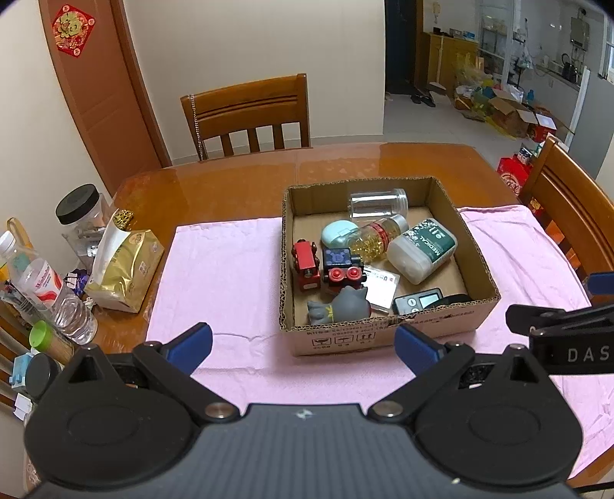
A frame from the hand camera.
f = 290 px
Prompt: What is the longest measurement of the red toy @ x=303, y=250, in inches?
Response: 2.5

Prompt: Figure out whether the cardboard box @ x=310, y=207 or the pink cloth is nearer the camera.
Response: pink cloth

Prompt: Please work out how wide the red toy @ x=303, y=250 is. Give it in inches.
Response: 1.2

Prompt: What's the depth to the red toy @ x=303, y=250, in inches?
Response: 14.0

